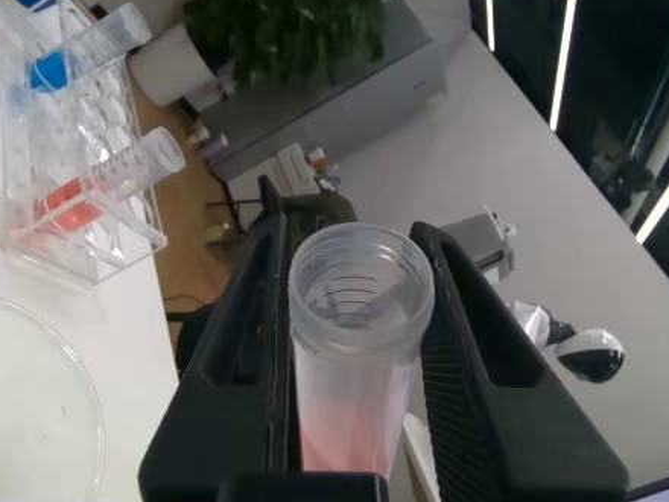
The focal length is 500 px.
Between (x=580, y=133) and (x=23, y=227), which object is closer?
(x=23, y=227)

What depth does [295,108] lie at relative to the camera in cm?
326.9

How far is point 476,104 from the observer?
3.672 meters

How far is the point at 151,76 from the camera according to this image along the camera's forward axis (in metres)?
2.836

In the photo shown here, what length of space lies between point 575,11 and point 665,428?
350.6 cm

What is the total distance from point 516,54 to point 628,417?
3.905 meters

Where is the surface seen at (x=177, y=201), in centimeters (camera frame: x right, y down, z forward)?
(-83.2, -26.0, 257.4)

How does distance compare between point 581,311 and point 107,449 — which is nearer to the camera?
point 107,449

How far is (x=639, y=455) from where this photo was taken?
2632 mm

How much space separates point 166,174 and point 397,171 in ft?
11.337

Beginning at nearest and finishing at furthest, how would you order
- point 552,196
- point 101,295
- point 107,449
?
point 107,449 < point 101,295 < point 552,196

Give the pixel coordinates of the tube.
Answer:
(353,346)

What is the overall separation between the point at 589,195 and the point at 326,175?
1.749 m

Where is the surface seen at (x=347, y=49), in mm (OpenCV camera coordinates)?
(75, -1216, 3003)

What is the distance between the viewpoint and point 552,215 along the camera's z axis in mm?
3252

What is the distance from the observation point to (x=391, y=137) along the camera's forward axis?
12.429ft

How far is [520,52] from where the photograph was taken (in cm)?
522.8

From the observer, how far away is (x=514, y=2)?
505.2cm
